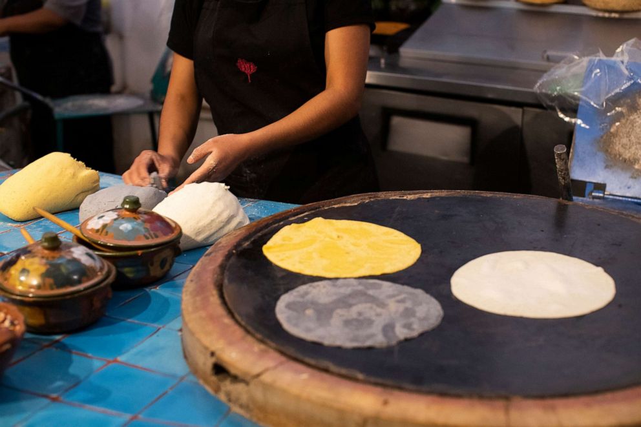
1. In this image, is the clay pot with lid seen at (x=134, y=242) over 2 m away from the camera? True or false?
false
